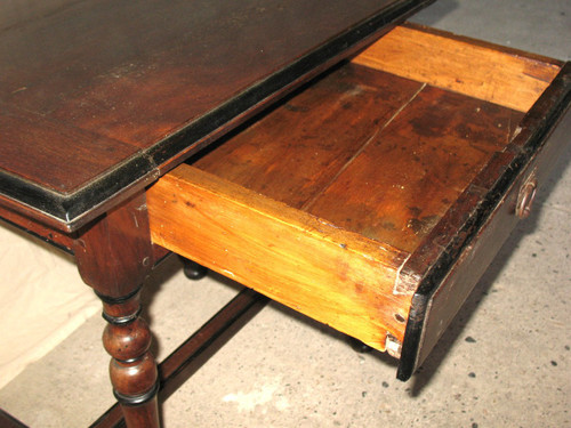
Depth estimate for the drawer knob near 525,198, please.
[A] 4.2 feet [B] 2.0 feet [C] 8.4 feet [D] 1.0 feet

[A] 4.2 feet

